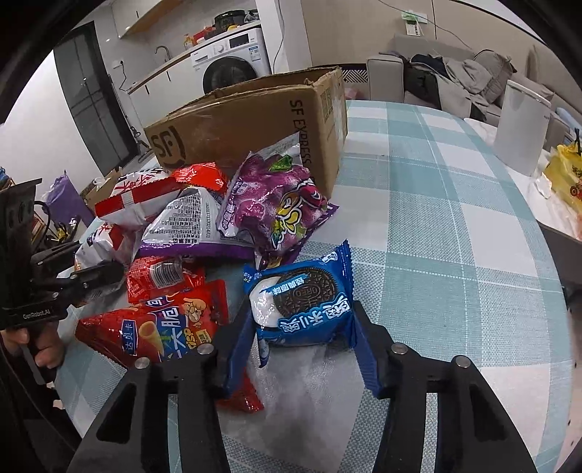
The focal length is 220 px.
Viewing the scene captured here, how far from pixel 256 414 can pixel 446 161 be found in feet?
1.118

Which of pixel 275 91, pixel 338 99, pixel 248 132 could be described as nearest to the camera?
pixel 275 91

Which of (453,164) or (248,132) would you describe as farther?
(453,164)

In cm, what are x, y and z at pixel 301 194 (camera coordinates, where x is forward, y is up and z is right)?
(16.0, 4.2, 0.0)

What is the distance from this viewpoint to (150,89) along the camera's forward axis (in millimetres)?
1577

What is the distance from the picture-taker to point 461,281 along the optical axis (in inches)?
5.42

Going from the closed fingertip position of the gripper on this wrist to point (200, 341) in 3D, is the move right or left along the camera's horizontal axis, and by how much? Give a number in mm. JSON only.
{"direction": "left", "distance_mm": 56}

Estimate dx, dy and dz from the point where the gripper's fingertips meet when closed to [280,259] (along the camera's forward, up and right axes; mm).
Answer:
(35, 31, -16)

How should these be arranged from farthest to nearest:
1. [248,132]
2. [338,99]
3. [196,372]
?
[338,99] > [248,132] > [196,372]

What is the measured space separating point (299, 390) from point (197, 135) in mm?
226

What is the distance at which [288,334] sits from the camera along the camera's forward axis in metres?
0.104

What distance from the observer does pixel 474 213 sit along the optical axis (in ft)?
0.579

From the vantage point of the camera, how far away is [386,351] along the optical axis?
7.5cm

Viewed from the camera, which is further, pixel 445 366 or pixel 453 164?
pixel 453 164

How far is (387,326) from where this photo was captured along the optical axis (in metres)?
0.130

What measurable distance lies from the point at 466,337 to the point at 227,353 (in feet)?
0.475

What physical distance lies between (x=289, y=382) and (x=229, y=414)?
0.150 ft

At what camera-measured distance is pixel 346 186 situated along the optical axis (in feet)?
0.739

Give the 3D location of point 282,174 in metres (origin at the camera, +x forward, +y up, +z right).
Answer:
(0.149, 0.053, -0.013)

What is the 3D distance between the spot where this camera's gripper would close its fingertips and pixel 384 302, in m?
0.057

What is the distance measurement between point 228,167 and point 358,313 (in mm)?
181

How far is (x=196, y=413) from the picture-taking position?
1.79 inches

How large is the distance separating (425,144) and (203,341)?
35.8 centimetres

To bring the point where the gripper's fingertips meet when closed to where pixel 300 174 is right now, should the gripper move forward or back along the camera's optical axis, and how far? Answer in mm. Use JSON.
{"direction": "forward", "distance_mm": 28}

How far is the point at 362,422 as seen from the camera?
9.6cm

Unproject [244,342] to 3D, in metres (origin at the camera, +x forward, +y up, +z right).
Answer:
(0.090, -0.040, -0.025)
